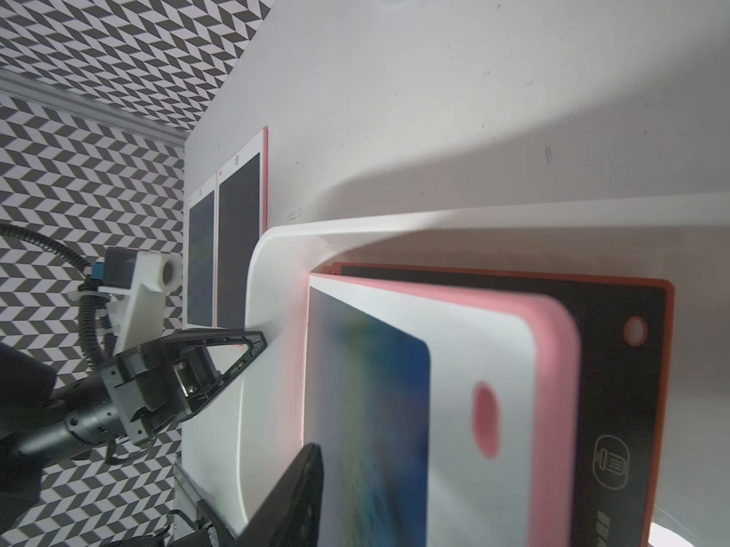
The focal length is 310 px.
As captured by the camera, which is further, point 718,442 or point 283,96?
point 283,96

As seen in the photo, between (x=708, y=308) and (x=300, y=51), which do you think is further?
(x=300, y=51)

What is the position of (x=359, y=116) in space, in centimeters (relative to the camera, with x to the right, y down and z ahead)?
(-0.5, -13.2, 27.8)

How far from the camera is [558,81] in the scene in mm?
170

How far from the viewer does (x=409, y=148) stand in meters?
0.234

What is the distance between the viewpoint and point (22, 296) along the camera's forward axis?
57.9cm

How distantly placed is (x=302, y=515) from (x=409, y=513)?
3.0 centimetres

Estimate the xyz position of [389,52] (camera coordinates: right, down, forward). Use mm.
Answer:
(20, -171, 257)

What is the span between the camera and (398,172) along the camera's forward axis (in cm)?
24.1

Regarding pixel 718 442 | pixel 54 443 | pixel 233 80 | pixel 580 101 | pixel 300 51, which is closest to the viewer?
pixel 718 442

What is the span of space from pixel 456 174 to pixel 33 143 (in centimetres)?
81.9

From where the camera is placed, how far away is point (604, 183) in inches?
6.07

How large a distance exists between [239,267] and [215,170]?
210 mm

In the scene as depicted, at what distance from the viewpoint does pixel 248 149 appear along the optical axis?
1.453ft

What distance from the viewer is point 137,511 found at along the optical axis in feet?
2.259

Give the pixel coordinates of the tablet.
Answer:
[458, 379]

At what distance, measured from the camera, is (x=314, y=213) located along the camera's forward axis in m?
0.314

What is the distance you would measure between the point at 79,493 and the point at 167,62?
817mm
